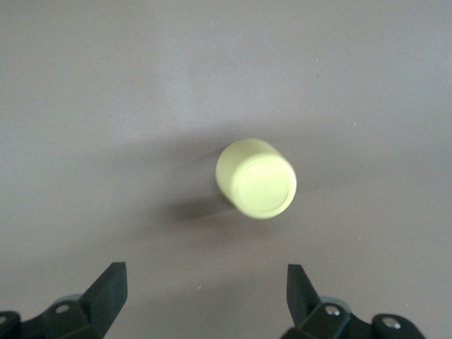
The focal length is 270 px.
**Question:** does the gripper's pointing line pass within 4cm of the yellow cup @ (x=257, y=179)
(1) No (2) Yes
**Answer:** 1

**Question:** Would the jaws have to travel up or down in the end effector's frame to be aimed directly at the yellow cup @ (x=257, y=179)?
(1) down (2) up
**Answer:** 2

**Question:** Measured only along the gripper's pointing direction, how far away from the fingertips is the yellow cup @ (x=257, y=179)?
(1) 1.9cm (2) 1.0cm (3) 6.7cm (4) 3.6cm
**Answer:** 3

